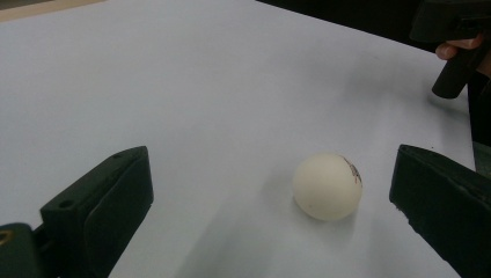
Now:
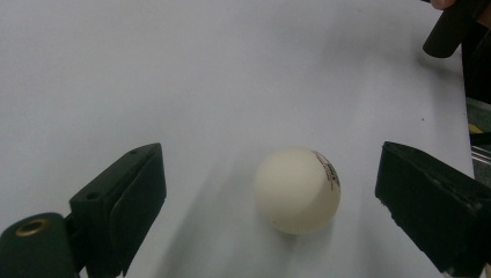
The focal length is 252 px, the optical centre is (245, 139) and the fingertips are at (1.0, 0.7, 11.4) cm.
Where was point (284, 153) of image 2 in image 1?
[317, 155]
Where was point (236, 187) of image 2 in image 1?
[274, 186]
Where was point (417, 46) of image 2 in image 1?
[427, 89]
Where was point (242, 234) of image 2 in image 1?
[279, 220]
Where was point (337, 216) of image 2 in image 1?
[358, 212]
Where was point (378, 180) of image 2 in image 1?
[392, 184]
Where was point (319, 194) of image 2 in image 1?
[346, 184]
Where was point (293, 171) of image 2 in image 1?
[325, 167]
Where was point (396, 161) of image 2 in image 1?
[414, 165]
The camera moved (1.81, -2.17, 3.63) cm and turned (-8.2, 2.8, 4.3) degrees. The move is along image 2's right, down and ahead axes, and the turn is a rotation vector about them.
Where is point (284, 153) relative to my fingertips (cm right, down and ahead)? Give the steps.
In image 1: (317, 155)
Lens distortion: small
Corrected for the turn = (317, 155) rotated by (8.2, -2.8, -4.3) degrees = (304, 114)
Parallax in y = 114 - 153 = -39 px
Pixels from centre = 114 - 139 = -25 px
Depth = (focal length × move down - pixels from centre × move ahead) / parallax = (252 × (-2.17) - (-25) × 3.63) / (-39) = (-546.84 - (-90.75)) / (-39) = -456.09 / (-39) = 11.7 cm
Right of the camera = (x - centre x) × depth / focal length = (284 - 245) × 11.7 / 252 = 1.8 cm
Down from the camera = (y - centre y) × depth / focal length = (153 - 139) × 11.7 / 252 = 0.6 cm
Offset = (right, down, depth) - fingertips = (1.8, 0.6, 11.7) - (1.0, 0.7, 11.4) = (0.8, -0.1, 0.3) cm
Between the fingers? yes
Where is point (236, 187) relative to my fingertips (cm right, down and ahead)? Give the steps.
In image 1: (274, 186)
Lens distortion: small
Corrected for the turn = (274, 186) rotated by (8.2, -2.8, -4.3) degrees = (263, 148)
Parallax in y = 148 - 187 = -39 px
Pixels from centre = 148 - 139 = 9 px
Depth = (focal length × move down - pixels from centre × move ahead) / parallax = (252 × (-2.17) - 9 × 3.63) / (-39) = (-546.84 - 32.67) / (-39) = -579.51 / (-39) = 14.9 cm
Right of the camera = (x - centre x) × depth / focal length = (236 - 245) × 14.9 / 252 = -0.5 cm
Down from the camera = (y - centre y) × depth / focal length = (187 - 139) × 14.9 / 252 = 2.8 cm
Offset = (right, down, depth) - fingertips = (-0.5, 2.8, 14.9) - (1.0, 0.7, 11.4) = (-1.5, 2.1, 3.5) cm
Between the fingers? no
